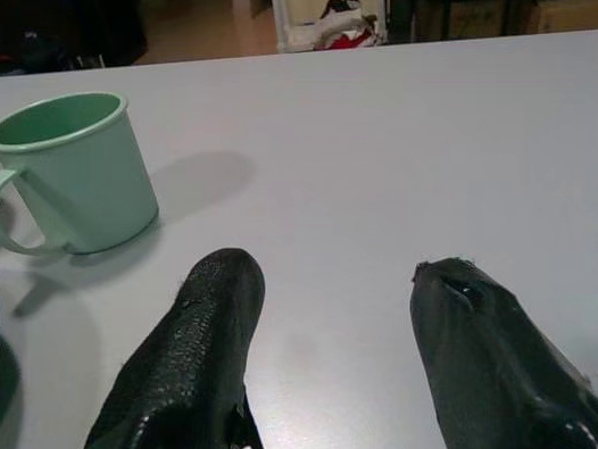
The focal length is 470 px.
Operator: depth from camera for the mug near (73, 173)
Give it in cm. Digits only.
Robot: 27.6
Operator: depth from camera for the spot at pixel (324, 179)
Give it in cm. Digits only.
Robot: 36.6
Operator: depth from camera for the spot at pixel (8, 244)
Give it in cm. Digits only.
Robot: 27.4
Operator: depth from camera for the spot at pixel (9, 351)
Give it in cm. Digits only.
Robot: 25.9
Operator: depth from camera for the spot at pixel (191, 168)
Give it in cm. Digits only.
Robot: 40.2
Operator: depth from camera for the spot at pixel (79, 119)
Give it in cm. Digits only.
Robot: 32.5
